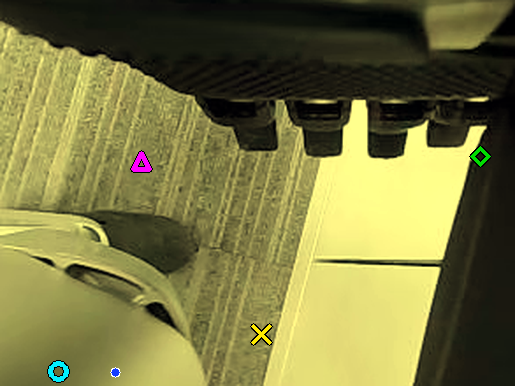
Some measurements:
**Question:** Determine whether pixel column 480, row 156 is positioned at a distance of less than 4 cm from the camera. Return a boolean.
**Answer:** False

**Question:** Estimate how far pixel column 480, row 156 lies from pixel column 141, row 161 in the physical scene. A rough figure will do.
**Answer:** Looks like 60 cm.

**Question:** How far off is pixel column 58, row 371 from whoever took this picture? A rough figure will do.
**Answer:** That's 15 cm.

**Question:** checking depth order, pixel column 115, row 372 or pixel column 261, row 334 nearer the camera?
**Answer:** Pixel column 115, row 372, by the look of it.

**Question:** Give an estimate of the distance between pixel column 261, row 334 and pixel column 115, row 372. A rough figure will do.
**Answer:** roughly 46 cm

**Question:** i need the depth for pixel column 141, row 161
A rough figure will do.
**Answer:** It's about 64 cm away.

